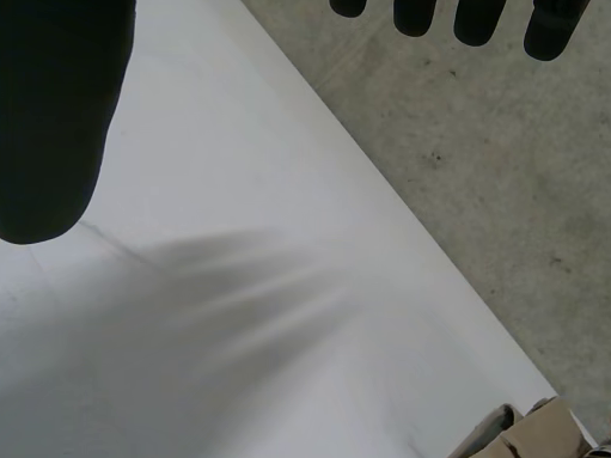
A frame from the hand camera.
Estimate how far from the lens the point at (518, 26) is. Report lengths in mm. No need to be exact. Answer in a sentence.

I'd say 581 millimetres.

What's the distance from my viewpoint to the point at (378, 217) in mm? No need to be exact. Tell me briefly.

534 millimetres.

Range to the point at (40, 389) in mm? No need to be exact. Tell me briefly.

161 millimetres or so.

